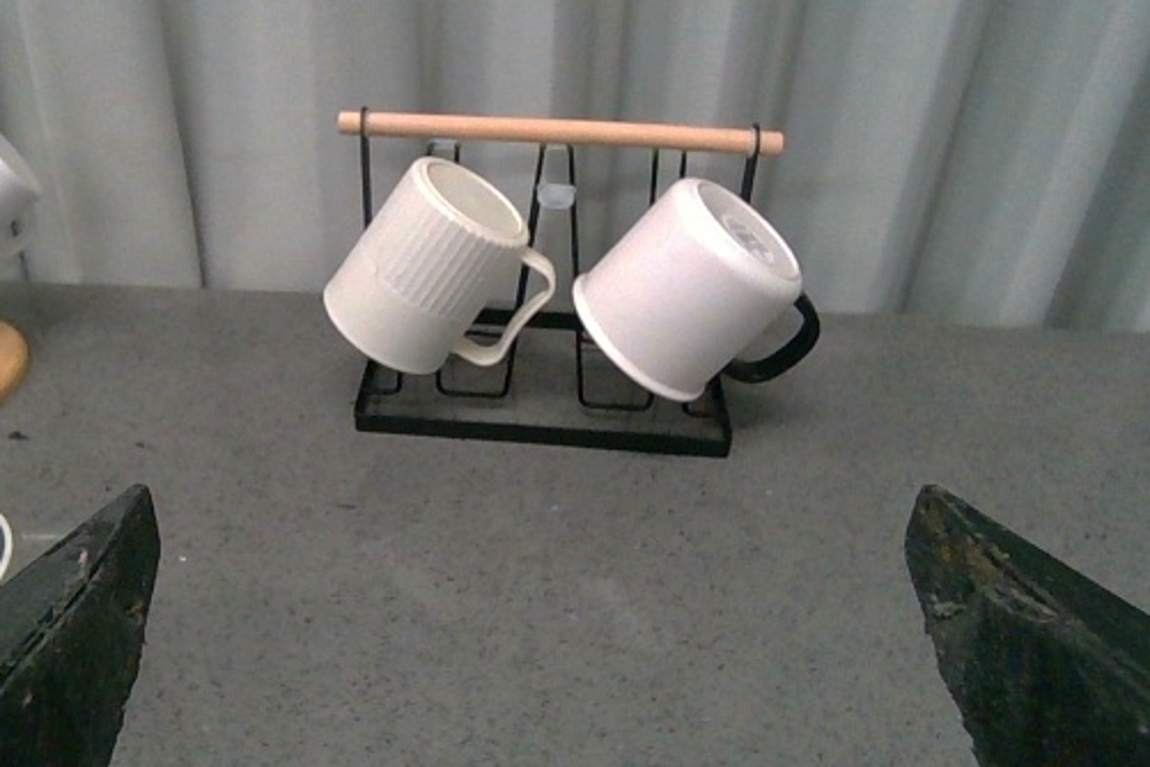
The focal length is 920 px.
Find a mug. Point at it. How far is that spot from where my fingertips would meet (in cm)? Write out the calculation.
Where the fingertips would meet: at (511, 510), depth ≈ 10.0 cm
Mug: at (446, 237), depth ≈ 47.0 cm
Forward = object depth − fingertip depth = 47.0 − 10.0 = 37.0 cm
Right of the fingertips ≈ -0.5 cm
Down from the fingertips ≈ -5.7 cm
Straight-line distance = √(forward² + right² + down²) = √(37.0² + (-0.5)² + (-5.7)²) = 37.4 cm
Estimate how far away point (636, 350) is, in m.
0.477
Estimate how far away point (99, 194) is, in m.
0.667
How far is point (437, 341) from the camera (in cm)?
50.4
